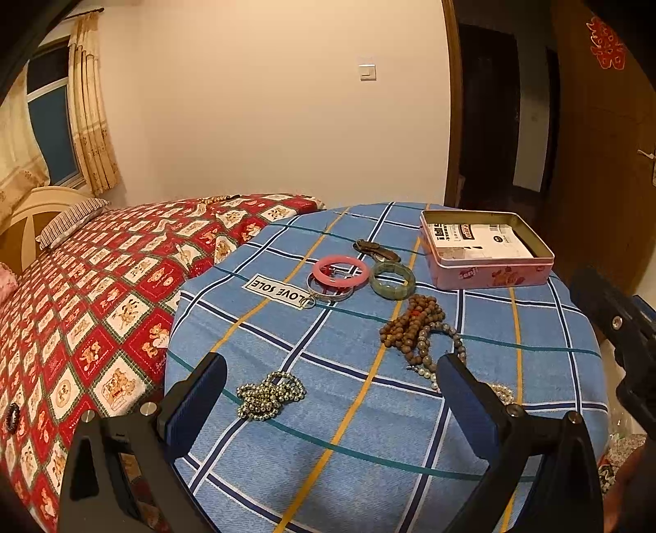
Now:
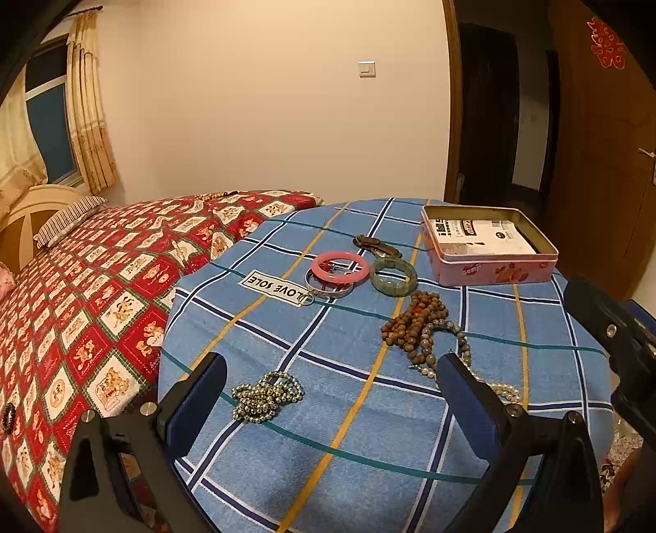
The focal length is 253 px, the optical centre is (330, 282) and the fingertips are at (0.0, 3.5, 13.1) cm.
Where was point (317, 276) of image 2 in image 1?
[318, 280]
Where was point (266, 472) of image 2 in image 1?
[269, 467]
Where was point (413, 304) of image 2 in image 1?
[411, 307]
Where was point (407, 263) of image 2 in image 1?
[405, 268]
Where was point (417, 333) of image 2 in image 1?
[414, 335]
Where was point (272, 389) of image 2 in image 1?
[275, 388]
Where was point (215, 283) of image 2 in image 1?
[219, 286]
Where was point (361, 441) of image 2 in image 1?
[360, 438]
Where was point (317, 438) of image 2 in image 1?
[318, 434]
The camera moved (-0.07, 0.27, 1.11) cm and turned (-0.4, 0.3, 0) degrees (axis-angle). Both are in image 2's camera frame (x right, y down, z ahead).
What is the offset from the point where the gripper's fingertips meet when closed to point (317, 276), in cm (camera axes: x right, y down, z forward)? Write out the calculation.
In image 1: (318, 280)
Lens distortion: small
Corrected for the turn = (318, 280) rotated by (0.4, -0.3, 0) degrees = (317, 278)
Disparity in y = 278 - 276 = 2 px, too small to triangulate
Depth ≈ 32.6 cm
Right of the camera = (x - centre x) · depth / focal length = (317 - 330) · 32.6 / 253 = -1.7 cm
Down from the camera = (y - centre y) · depth / focal length = (276 - 282) · 32.6 / 253 = -0.8 cm
Offset = (right, down, depth) - fingertips = (-1.7, -0.8, 32.6) - (0.0, 3.5, 13.1) = (-1.7, -4.3, 19.5) cm
Between the fingers? no
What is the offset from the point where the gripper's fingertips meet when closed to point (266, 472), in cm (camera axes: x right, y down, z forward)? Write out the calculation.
In image 1: (269, 467)
Lens distortion: too large to triangulate
Depth ≈ 14.5 cm
Right of the camera ≈ -4.8 cm
Down from the camera ≈ 14.2 cm
Offset = (right, down, depth) - fingertips = (-4.8, 14.2, 14.5) - (0.0, 3.5, 13.1) = (-4.8, 10.7, 1.4) cm
Between the fingers? no
